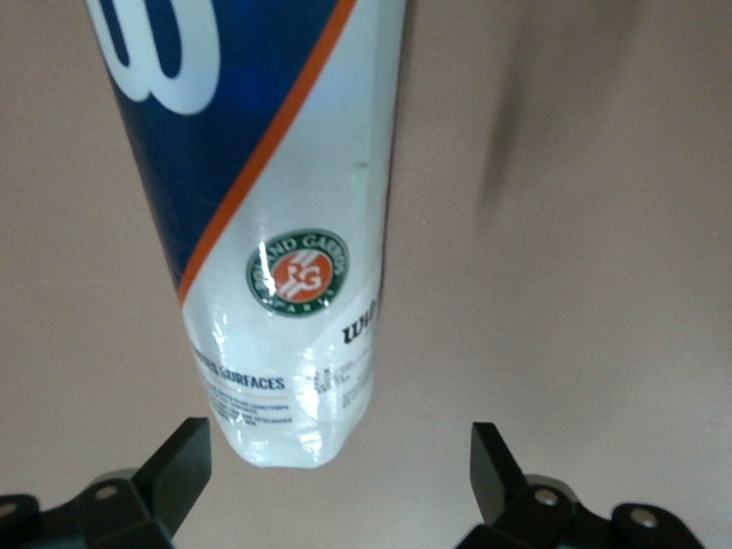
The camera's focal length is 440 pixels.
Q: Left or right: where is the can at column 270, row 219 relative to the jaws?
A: left
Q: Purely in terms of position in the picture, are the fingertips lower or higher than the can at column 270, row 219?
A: lower
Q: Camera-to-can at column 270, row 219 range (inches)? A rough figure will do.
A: 4 inches
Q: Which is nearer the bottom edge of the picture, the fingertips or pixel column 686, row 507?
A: pixel column 686, row 507
